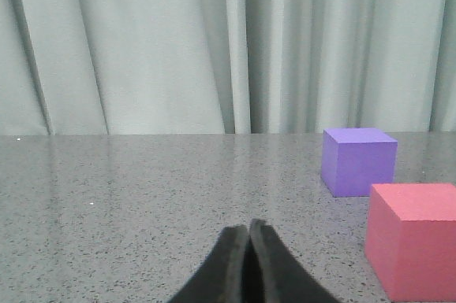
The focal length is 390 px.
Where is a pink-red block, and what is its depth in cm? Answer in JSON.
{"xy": [431, 238], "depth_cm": 23.6}
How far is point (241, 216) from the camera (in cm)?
36.8
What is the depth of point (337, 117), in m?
0.667
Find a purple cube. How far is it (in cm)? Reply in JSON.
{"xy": [357, 155], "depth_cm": 39.3}
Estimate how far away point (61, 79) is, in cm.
61.4
